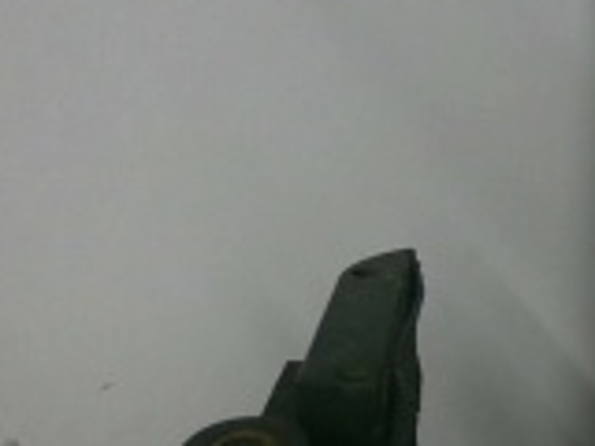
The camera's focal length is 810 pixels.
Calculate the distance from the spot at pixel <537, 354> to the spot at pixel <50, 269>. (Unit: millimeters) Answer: 85
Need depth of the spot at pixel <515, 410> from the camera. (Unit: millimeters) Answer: 132
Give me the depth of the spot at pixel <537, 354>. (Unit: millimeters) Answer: 134
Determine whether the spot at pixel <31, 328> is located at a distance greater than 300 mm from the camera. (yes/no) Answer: No
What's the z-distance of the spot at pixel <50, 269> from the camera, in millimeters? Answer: 150
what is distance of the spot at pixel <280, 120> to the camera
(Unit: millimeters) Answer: 151
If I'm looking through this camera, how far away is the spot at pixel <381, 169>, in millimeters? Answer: 146
